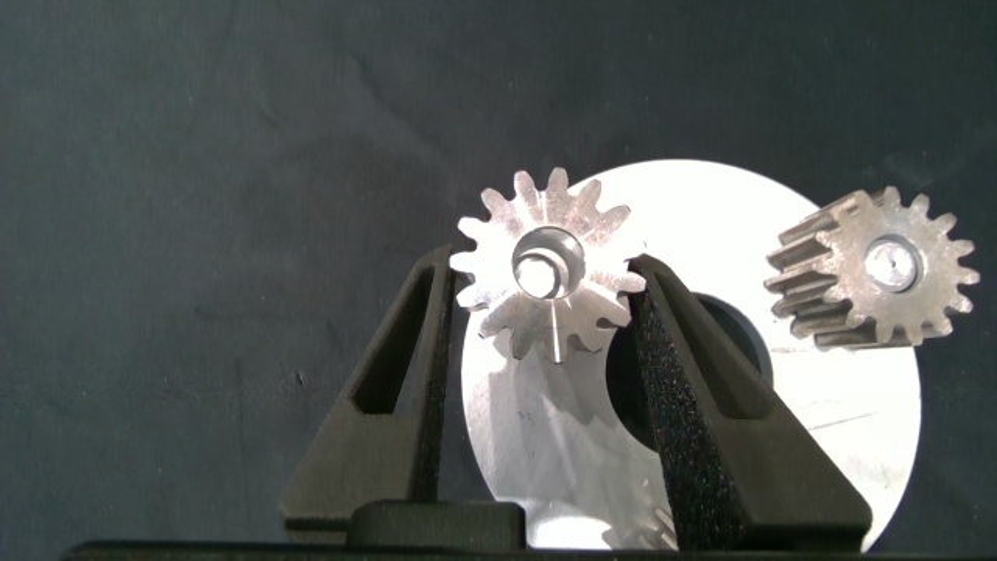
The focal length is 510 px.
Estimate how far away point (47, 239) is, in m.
0.17
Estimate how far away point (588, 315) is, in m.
0.10
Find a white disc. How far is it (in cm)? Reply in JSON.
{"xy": [566, 465], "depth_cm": 15.0}
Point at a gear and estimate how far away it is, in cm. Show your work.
Position in the image: (870, 279)
Opposite edges: (866, 193), (876, 346)
Size in the image = √((876 - 866)² + (346 - 193)²) = 153 px
Actual size ≈ 4.1 cm
Depth = focal length × actual size / size in the image = 510 × 4.1 / 153 = 13.7 cm
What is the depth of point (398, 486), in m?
0.07
